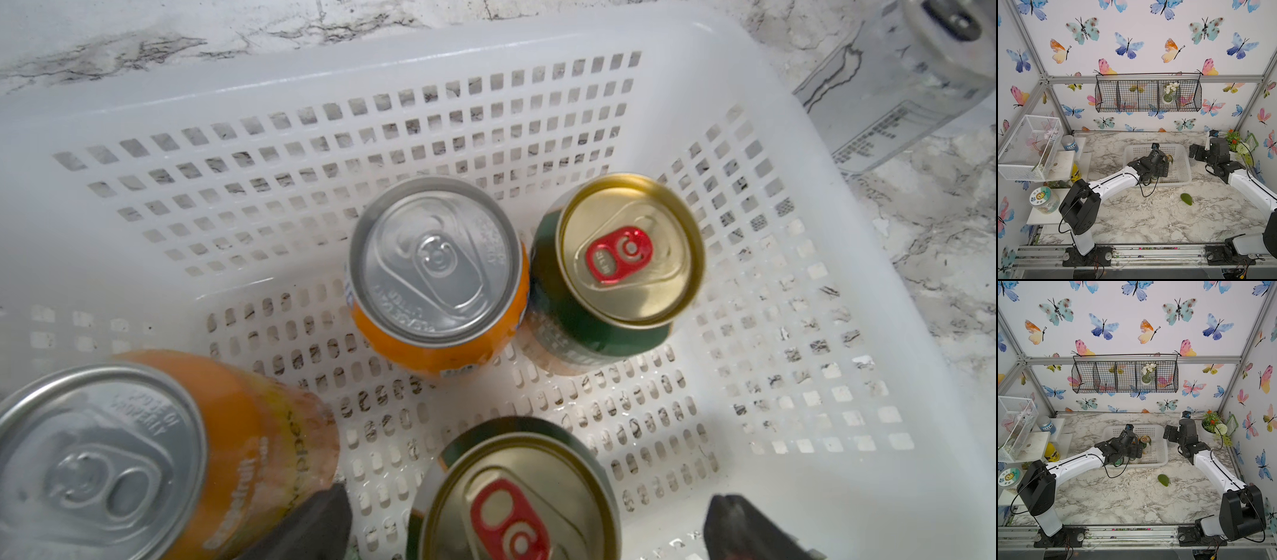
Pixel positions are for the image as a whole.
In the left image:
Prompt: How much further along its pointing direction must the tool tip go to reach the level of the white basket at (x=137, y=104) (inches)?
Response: 3.7 inches

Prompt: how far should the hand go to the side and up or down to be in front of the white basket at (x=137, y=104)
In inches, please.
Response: left 5.5 inches, up 3.1 inches

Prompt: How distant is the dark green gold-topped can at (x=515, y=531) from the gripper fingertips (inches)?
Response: 0.7 inches

